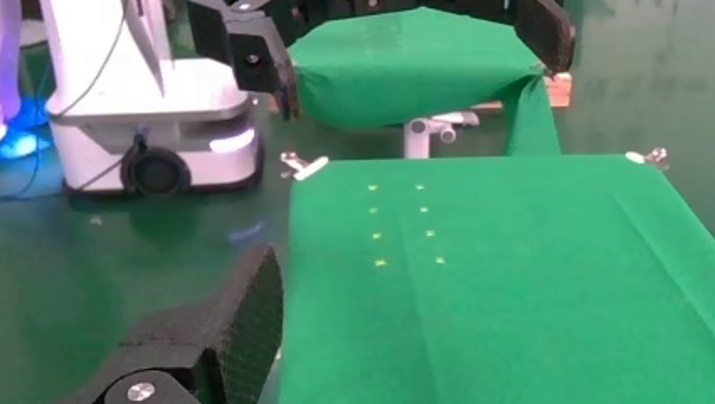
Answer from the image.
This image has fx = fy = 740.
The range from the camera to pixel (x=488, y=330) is 0.79 metres.
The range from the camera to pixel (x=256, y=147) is 2.08 metres.
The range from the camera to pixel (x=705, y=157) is 2.14 metres.
